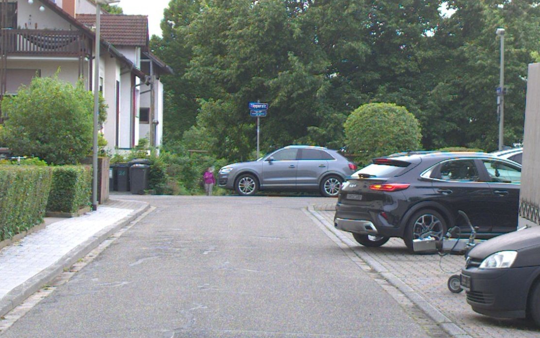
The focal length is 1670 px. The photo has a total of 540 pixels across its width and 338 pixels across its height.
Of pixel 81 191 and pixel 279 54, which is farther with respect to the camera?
pixel 279 54

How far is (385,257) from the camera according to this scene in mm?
23616

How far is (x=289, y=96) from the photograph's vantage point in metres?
53.6

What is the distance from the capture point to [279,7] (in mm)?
52899

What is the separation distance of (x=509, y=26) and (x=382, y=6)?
4593 millimetres

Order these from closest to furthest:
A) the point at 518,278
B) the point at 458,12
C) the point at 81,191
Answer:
1. the point at 518,278
2. the point at 81,191
3. the point at 458,12

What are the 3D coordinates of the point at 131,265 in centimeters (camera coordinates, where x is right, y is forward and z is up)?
(-175, 2110, -121)

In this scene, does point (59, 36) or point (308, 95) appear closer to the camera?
point (308, 95)

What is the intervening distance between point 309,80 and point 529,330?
38.8 meters

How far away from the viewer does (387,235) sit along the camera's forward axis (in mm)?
24722

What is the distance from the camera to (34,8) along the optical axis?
68.4 m

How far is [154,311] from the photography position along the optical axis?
15109 mm

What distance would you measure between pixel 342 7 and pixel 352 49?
1.51 m

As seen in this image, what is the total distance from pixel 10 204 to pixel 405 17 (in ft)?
117

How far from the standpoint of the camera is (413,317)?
15.3m

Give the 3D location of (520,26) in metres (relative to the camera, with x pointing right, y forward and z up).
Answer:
(7.97, 53.33, 4.50)

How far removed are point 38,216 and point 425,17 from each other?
3408cm

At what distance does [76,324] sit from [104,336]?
0.91 meters

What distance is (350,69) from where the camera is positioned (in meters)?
59.2

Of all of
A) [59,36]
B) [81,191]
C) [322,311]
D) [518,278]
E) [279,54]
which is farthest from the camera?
[59,36]

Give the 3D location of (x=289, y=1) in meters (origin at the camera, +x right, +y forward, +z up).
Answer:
(0.61, 53.11, 5.28)

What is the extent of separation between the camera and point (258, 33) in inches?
2123

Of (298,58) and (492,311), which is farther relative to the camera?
(298,58)
